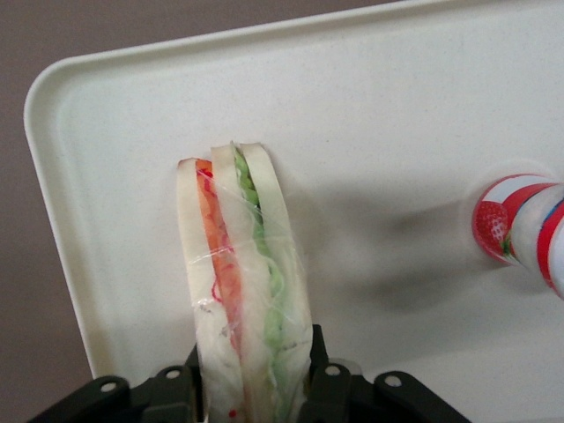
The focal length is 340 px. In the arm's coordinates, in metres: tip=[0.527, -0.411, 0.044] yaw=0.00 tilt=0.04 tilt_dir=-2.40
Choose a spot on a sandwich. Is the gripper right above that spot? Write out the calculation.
Sandwich: at (242, 264)
Where the gripper would land: (259, 326)
Error right in the picture ≈ -0.002 m
Error up in the picture ≈ 0.041 m
Picture right, in the arm's axes = (cos(yaw), sin(yaw)) = (cos(0.00), sin(0.00)) = (1.000, 0.000)
Picture up, in the arm's axes = (-sin(yaw), cos(yaw)) = (0.000, 1.000)
Move = error right * picture right + error up * picture up = -0.002 * (1.000, 0.000) + 0.041 * (0.000, 1.000) = (-0.002, 0.041) m
New position = tip + move = (0.527, -0.411) + (-0.002, 0.041) = (0.525, -0.370) m
Distance to move = sqrt((-0.002)^2 + 0.041^2) = 0.041 m
Lined up (within 0.02 m)? 0.041 >= 0.02, so no
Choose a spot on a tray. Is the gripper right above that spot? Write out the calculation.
Tray: at (352, 106)
Where the gripper would land: (259, 326)
Error right in the picture ≈ 0.049 m
Error up in the picture ≈ 0.105 m
Picture right, in the arm's axes = (cos(yaw), sin(yaw)) = (cos(0.00), sin(0.00)) = (1.000, 0.000)
Picture up, in the arm's axes = (-sin(yaw), cos(yaw)) = (0.000, 1.000)
Move = error right * picture right + error up * picture up = 0.049 * (1.000, 0.000) + 0.105 * (0.000, 1.000) = (0.049, 0.105) m
New position = tip + move = (0.527, -0.411) + (0.049, 0.105) = (0.576, -0.306) m
Distance to move = sqrt(0.049^2 + 0.105^2) = 0.116 m
Lined up (within 0.02 m)? 0.116 >= 0.02, so no
